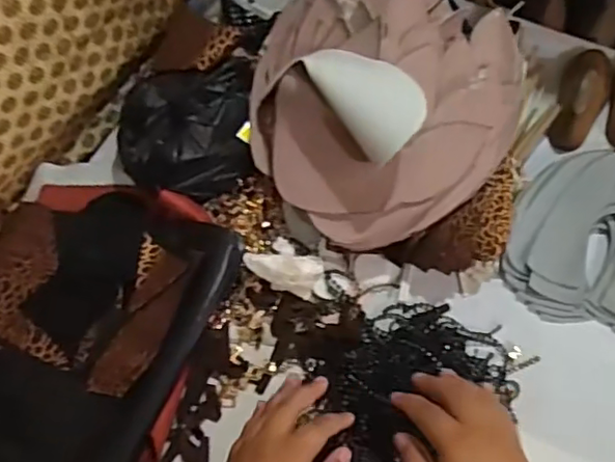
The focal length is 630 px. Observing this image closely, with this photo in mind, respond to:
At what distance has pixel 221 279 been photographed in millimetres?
537

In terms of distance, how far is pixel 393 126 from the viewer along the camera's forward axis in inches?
18.54

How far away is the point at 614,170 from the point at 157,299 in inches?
17.58

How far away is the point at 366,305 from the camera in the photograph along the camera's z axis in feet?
1.808

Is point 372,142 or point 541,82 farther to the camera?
point 541,82

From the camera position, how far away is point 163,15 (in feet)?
2.298

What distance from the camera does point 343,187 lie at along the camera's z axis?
20.67 inches

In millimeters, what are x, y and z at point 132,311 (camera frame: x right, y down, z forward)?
(-142, 68, 532)

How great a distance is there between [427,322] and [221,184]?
222mm

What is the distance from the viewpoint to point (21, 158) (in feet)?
1.996

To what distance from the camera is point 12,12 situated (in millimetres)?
524

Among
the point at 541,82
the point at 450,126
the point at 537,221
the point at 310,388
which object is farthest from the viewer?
the point at 541,82

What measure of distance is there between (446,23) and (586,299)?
274mm

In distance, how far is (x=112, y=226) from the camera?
58.2cm

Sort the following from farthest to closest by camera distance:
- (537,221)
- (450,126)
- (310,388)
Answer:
(537,221) > (450,126) > (310,388)

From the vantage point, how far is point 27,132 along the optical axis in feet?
1.950

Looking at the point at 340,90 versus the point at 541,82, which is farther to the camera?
the point at 541,82

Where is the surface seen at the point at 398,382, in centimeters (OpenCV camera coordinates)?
(7.3, 12.1, 48.4)

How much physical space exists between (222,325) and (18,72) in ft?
0.869

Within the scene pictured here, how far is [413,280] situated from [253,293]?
0.473 feet

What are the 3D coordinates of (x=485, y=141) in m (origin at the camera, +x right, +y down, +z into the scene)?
(0.150, -0.074, 0.518)

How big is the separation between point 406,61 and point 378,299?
0.203 metres

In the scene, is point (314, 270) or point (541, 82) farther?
point (541, 82)
